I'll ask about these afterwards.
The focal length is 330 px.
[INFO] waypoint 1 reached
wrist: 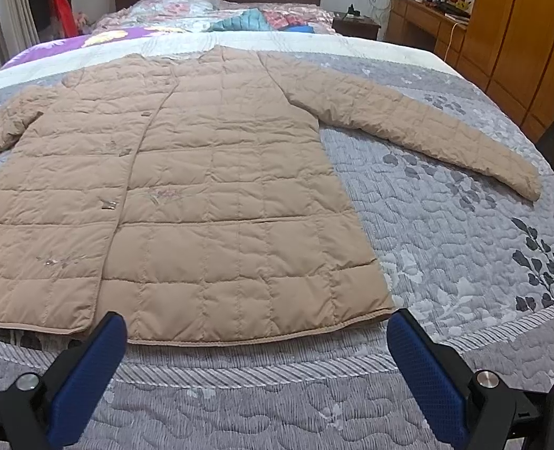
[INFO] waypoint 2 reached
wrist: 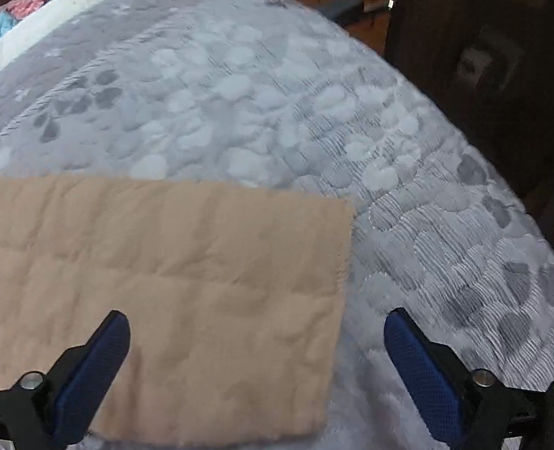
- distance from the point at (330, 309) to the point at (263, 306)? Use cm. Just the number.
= 2.7
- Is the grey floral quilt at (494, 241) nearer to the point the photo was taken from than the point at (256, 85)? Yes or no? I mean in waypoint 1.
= yes
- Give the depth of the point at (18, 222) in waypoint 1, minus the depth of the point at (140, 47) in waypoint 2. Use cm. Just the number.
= 5.6
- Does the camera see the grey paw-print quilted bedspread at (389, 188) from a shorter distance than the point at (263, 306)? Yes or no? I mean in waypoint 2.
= no
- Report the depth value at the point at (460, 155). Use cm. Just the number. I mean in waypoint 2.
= 16.5
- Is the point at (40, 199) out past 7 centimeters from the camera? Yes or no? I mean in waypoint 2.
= yes
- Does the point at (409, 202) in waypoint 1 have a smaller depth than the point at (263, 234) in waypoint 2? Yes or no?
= no
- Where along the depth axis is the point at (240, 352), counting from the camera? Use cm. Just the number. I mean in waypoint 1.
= 24.6
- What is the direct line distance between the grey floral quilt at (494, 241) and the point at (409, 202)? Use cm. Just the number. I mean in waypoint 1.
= 12.5
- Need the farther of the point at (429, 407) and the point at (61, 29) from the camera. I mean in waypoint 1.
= point at (61, 29)
